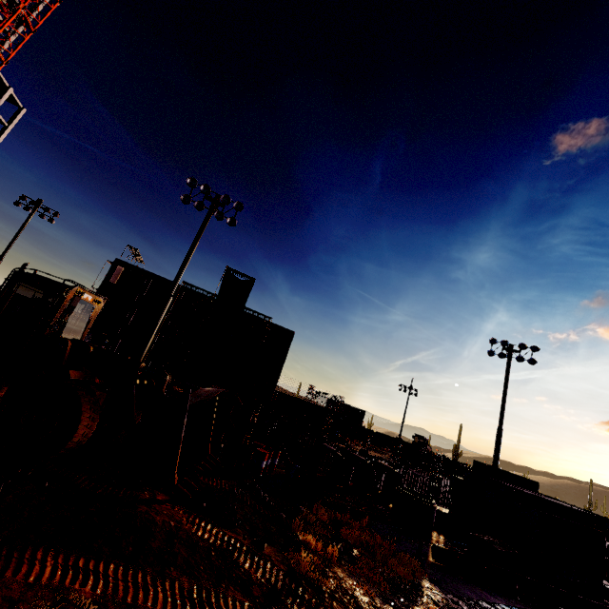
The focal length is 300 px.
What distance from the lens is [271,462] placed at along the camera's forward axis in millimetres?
13828

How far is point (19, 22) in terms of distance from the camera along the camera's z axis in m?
32.0

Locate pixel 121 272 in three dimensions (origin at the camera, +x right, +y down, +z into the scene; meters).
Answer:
(-24.01, -4.18, 39.91)

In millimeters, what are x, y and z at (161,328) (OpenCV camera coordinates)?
(-17299, 2931, 36781)

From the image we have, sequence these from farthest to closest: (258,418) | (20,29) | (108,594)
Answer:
(20,29) > (258,418) > (108,594)

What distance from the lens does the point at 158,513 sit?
21.2ft

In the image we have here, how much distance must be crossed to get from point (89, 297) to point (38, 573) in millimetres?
7513

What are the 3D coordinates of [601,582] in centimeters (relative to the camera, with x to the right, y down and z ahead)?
(1160, 1085, 1188)

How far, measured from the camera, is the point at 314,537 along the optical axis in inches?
344

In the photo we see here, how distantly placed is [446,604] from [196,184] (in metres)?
16.7

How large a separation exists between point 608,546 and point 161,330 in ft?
173

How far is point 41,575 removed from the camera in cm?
421

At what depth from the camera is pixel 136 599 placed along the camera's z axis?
438 cm

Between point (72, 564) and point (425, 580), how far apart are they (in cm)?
844

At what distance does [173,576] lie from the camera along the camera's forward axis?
16.8 feet

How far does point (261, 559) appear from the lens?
6305 mm

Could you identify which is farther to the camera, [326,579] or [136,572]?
[326,579]

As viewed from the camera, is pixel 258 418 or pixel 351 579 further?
pixel 258 418

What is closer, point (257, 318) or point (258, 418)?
point (258, 418)

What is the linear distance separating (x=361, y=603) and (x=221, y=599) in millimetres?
3041

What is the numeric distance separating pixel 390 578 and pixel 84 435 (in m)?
8.44

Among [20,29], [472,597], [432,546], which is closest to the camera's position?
[472,597]

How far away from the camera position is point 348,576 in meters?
7.12
